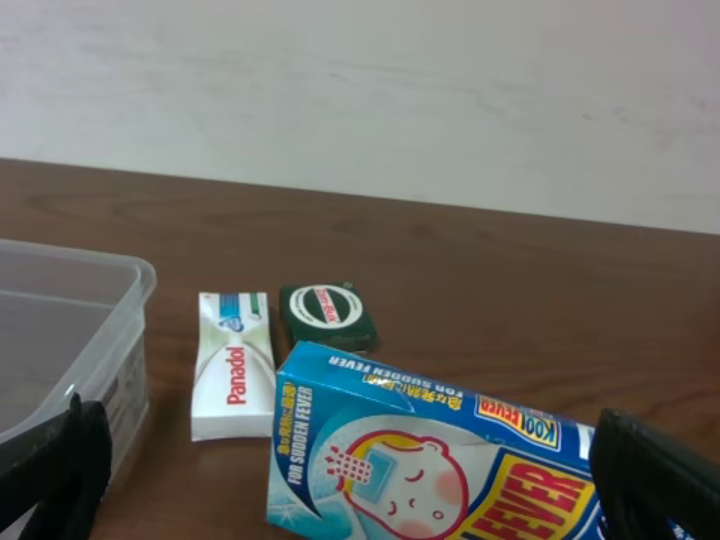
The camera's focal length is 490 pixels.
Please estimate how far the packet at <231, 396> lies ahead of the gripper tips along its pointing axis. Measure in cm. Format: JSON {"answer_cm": 15.4}
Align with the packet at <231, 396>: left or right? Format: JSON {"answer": "left"}
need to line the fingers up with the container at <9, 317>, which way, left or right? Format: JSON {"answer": "left"}
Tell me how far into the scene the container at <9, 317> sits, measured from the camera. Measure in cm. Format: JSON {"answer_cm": 29.1}
